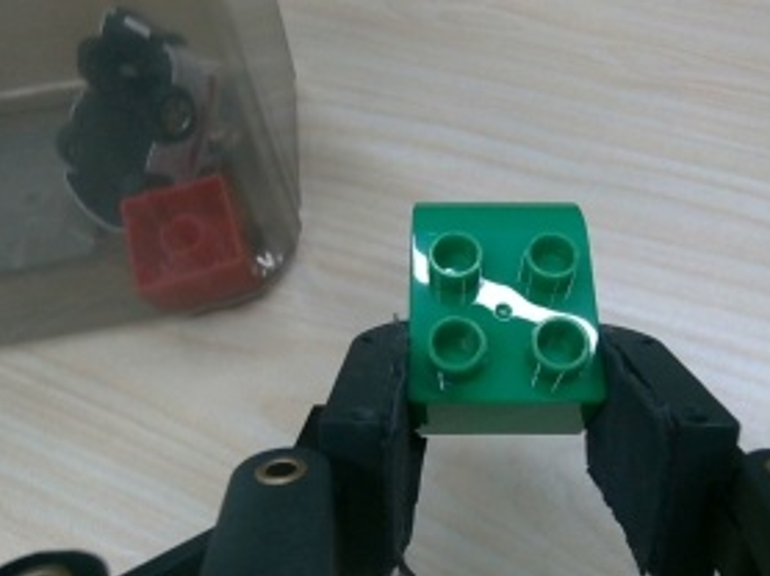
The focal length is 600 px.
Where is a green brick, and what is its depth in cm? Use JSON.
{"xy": [505, 366], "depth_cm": 9.3}
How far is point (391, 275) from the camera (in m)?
0.200
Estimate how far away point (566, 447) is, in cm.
17.0
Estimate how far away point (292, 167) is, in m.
0.210
